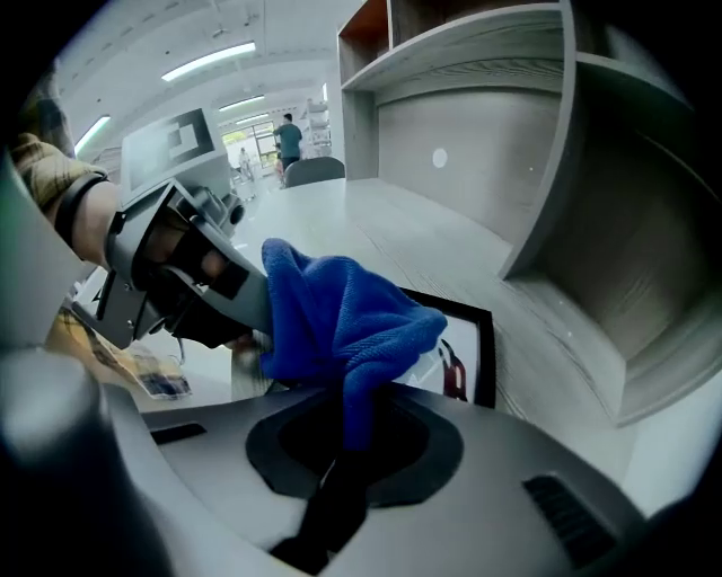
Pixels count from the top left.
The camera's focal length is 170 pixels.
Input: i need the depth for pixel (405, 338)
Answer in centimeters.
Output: About 9 centimeters.
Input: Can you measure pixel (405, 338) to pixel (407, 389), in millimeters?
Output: About 28 millimeters.
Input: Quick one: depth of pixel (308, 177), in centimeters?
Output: About 88 centimeters.
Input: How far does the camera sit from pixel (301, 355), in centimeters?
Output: About 10 centimeters.
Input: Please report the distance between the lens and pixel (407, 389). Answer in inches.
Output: About 3 inches.
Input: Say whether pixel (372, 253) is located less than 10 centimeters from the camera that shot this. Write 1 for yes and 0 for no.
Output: 0
